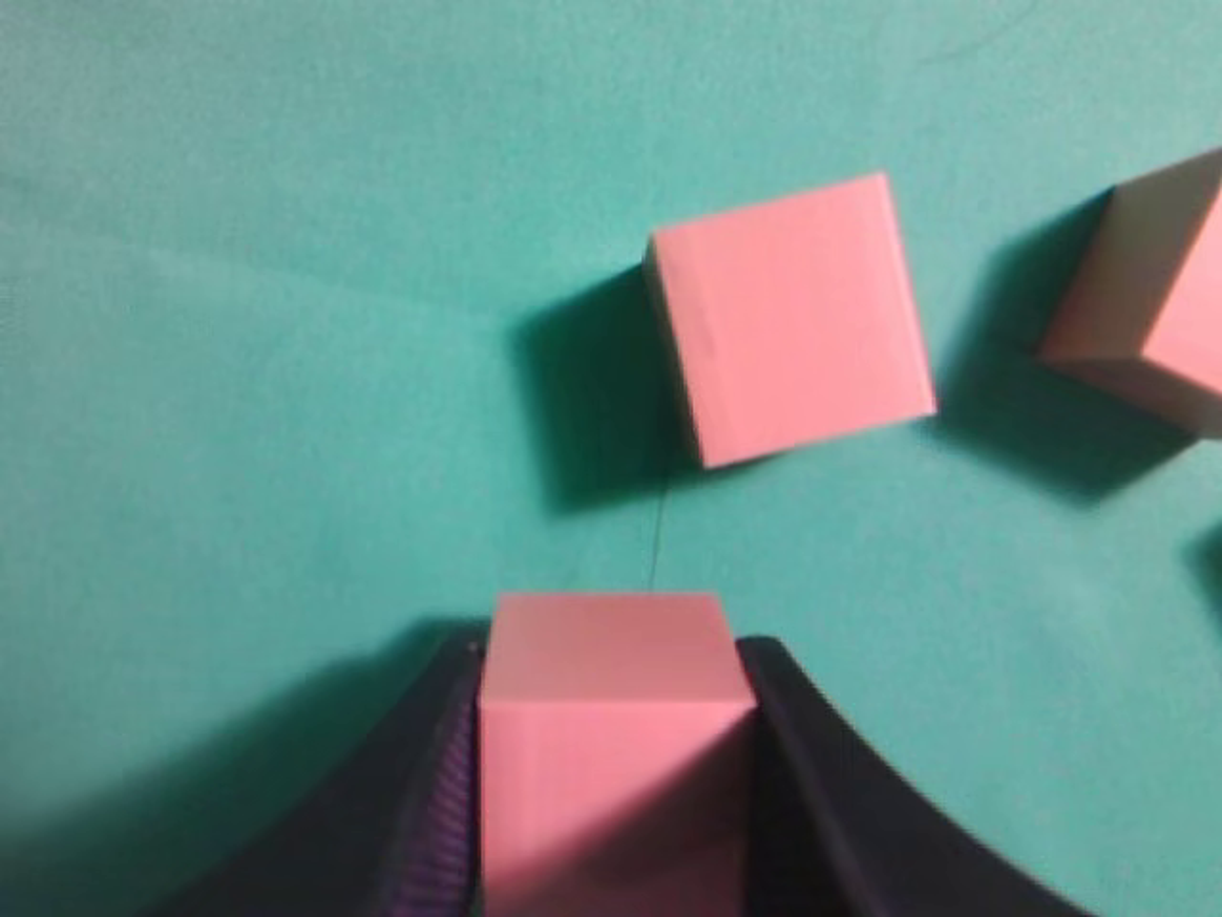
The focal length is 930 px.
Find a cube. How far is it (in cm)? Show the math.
Pixel: (617, 702)
Edge pixels: (480, 755), (749, 755)
Size in pixels = 749 - 480 = 269 px
Real size: about 2.9 cm
Distance from the camera = focal length * real size / size in pixels = 930 * 2.9 / 269 = 10.0 cm
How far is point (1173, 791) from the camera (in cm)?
15.0
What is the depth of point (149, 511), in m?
0.149
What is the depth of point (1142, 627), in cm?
14.9
